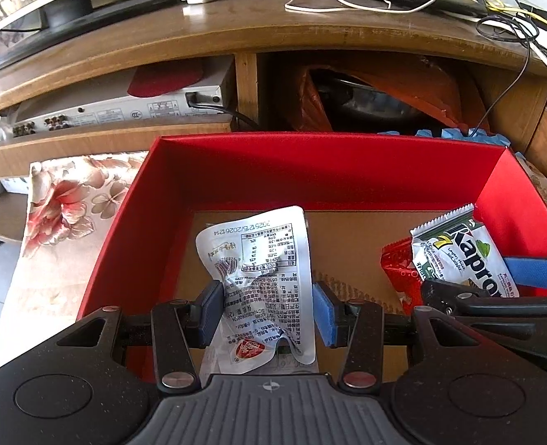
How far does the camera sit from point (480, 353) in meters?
0.061

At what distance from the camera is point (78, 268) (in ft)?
0.706

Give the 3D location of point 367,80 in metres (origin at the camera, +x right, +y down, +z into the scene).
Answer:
(0.110, -0.164, 0.320)

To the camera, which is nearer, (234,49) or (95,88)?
(234,49)

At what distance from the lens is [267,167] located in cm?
22.4

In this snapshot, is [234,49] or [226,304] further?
[234,49]

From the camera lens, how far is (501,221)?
20.5 centimetres

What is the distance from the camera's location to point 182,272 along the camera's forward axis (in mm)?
214

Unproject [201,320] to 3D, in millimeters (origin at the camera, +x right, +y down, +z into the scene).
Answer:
(-25, 34, 102)

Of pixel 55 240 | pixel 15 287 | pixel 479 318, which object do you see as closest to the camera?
pixel 479 318

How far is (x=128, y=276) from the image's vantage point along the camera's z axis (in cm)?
16.1

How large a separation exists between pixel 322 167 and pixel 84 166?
24.6cm

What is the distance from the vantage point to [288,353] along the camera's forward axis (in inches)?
5.75

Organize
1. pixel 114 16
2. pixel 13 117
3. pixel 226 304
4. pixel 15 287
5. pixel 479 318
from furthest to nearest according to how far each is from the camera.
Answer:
pixel 114 16 → pixel 13 117 → pixel 15 287 → pixel 226 304 → pixel 479 318

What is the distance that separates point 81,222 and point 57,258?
0.140ft

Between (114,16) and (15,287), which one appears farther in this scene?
(114,16)

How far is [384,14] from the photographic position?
24.8cm

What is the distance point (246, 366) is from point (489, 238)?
0.165 metres

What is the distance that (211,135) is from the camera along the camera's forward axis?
0.210 m

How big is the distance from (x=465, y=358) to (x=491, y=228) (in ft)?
0.704

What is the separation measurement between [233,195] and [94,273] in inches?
5.17

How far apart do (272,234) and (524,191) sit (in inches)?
7.61

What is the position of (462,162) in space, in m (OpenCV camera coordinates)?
(0.152, -0.048, 0.211)
